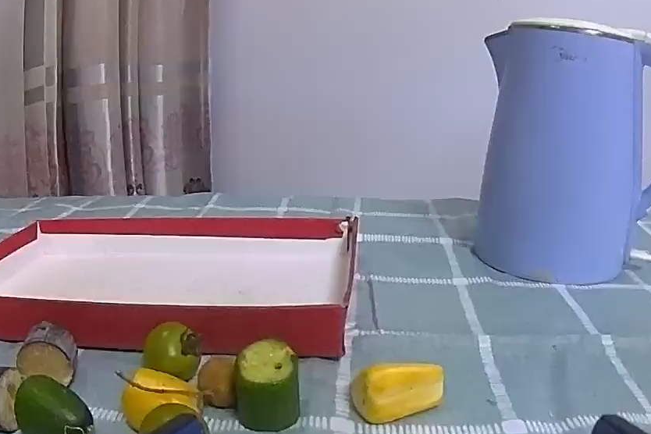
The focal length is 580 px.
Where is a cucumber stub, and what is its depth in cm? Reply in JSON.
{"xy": [267, 369], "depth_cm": 28.0}
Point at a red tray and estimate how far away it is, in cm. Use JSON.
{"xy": [241, 281], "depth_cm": 46.0}
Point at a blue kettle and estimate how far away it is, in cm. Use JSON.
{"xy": [562, 200], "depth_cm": 48.7}
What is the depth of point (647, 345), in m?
0.396
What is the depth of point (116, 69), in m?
0.965
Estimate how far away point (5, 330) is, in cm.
33.3
